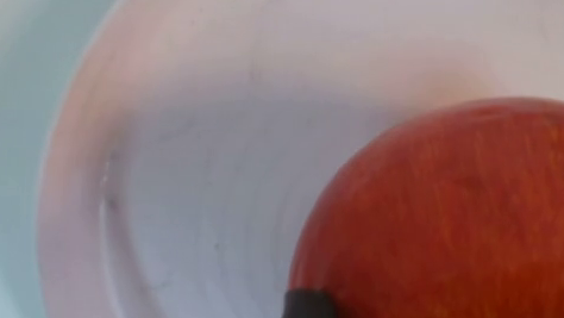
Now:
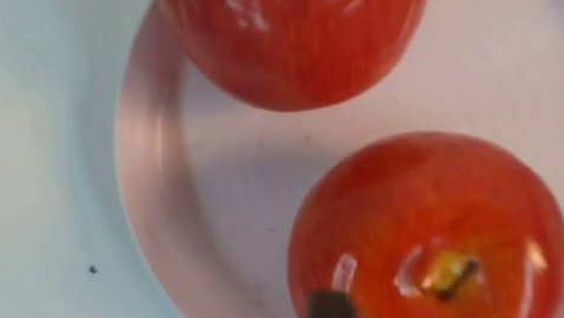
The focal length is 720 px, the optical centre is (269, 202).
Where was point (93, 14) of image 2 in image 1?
out of view
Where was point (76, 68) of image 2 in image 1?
out of view
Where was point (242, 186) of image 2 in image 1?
out of view
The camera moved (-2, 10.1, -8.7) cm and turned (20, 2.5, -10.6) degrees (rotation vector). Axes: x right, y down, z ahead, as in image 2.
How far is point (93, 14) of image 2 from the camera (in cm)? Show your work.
Same point in image 1: out of view, so can't triangulate
Depth by eye ≈ 26.9 cm
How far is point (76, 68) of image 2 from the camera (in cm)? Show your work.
Same point in image 1: out of view, so can't triangulate
Depth by eye ≈ 27.0 cm
